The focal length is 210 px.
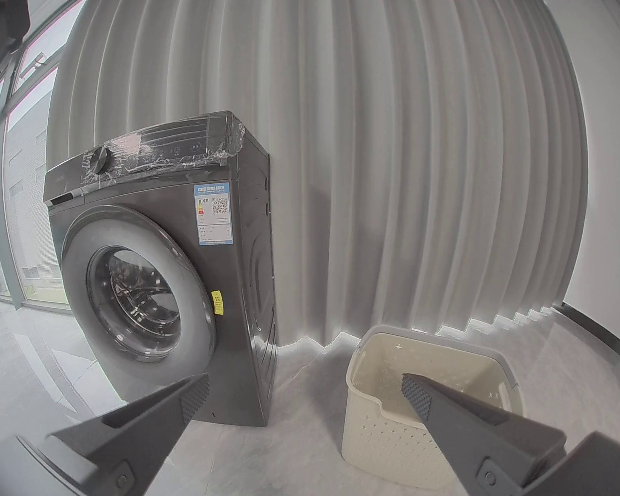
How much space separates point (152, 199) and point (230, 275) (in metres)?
0.21

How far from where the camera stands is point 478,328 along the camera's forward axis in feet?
3.21

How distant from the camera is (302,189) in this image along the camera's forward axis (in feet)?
2.62

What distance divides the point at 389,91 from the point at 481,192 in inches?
23.09

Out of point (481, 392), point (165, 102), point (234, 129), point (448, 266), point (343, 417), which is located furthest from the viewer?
point (448, 266)

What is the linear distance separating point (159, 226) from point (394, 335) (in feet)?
2.00

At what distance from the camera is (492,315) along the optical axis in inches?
37.41

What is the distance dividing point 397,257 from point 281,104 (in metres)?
0.75

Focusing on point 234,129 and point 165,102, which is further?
point 165,102

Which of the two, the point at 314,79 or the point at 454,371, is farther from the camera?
the point at 314,79

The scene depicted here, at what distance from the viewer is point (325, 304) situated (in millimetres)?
865

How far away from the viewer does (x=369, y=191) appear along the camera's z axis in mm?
800

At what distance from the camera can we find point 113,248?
1.203ft

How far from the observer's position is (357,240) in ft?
2.83

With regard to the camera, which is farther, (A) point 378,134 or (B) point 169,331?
(A) point 378,134

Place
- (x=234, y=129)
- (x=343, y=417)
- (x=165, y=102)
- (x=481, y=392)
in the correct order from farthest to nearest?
(x=165, y=102) → (x=343, y=417) → (x=481, y=392) → (x=234, y=129)

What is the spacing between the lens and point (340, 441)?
47.4cm

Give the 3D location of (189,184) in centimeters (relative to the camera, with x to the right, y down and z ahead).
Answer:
(-21.1, -11.7, 33.5)

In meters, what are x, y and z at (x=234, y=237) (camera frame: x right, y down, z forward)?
(-0.136, -0.021, 0.365)

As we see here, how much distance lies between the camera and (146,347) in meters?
0.44

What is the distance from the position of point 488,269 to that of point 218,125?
1.26 m

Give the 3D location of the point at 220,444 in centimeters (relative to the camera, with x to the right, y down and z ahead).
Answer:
(-27.5, 59.1, 43.9)

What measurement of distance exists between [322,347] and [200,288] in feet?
2.39
